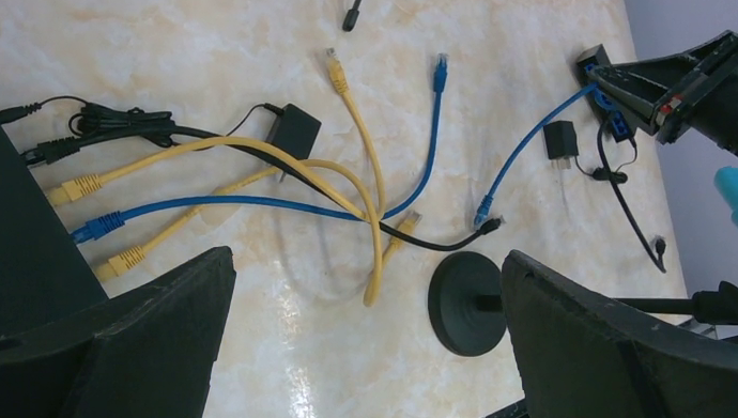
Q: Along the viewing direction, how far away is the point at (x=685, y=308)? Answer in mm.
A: 319 mm
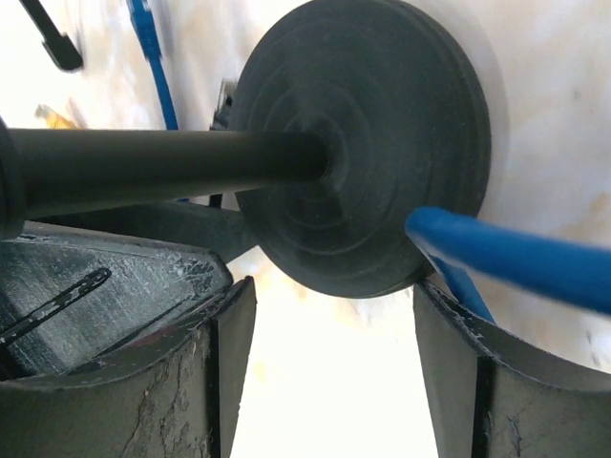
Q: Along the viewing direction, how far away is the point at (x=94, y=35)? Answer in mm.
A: 273 mm
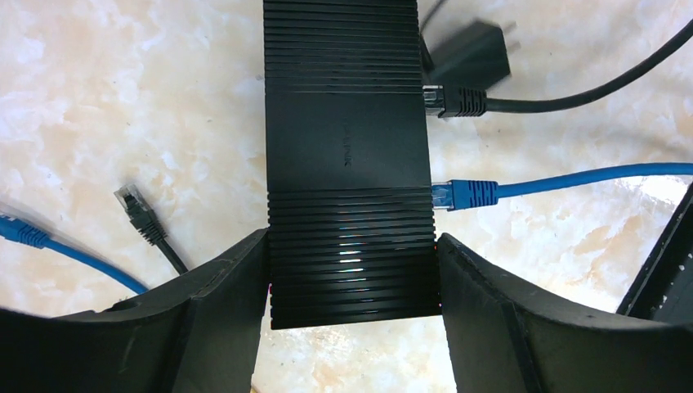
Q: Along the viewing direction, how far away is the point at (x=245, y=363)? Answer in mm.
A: 114 mm
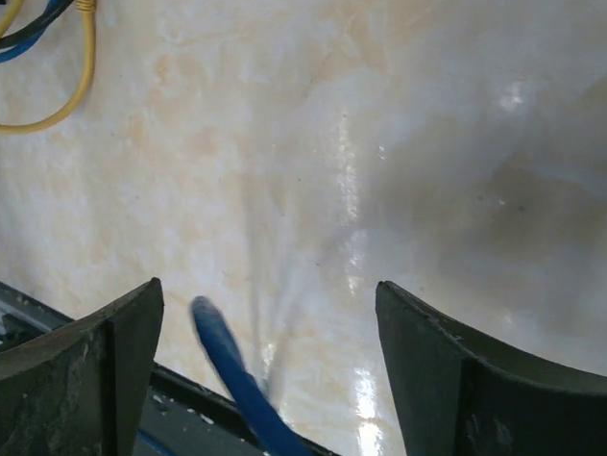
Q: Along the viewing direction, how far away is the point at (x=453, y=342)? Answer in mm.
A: 92 mm
